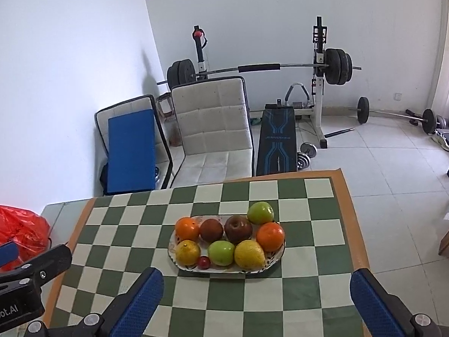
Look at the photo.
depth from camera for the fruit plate about 19.6 in
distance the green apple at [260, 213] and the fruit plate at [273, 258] about 4.0 in
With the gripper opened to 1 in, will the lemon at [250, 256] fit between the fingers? no
